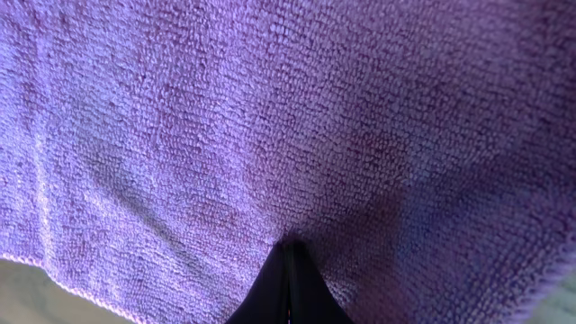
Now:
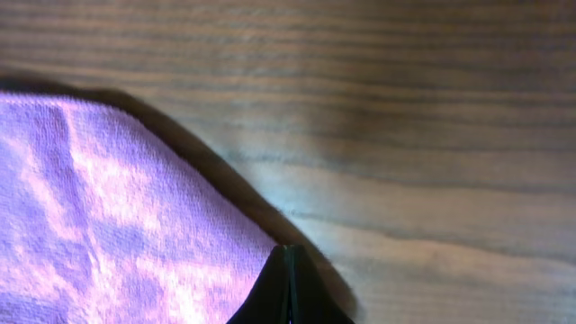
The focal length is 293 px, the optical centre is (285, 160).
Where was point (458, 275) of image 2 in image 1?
out of view
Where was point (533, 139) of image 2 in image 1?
out of view
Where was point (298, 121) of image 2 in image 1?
out of view
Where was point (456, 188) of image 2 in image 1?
out of view
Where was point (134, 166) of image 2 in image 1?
out of view
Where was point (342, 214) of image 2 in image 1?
out of view
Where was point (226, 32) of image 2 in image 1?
out of view
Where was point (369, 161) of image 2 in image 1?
out of view
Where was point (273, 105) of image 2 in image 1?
out of view
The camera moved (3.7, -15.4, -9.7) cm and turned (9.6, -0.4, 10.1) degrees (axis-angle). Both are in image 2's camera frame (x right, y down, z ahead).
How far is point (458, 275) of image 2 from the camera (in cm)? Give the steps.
Same point in image 1: out of view, so can't triangulate
Estimated depth ≈ 13.6 cm
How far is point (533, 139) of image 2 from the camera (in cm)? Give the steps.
Same point in image 1: out of view, so can't triangulate
Estimated depth ≈ 11.7 cm
